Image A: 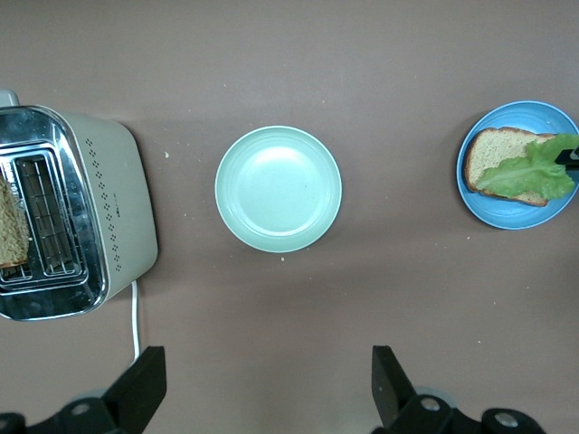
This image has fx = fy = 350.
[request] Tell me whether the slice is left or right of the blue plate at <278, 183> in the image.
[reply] right
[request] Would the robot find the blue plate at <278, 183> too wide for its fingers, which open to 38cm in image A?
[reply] No.
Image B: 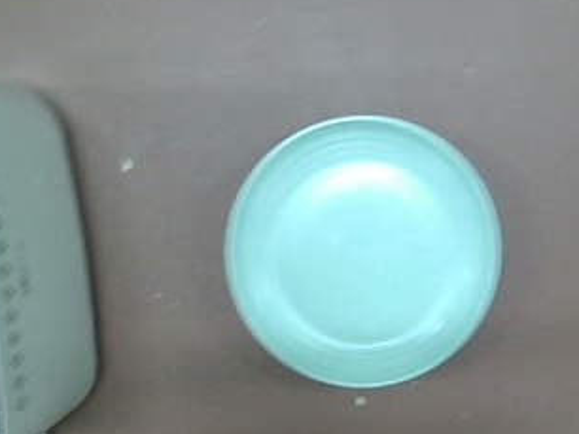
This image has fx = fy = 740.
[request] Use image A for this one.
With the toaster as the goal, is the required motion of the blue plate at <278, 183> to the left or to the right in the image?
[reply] left
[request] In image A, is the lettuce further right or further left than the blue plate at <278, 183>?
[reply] right
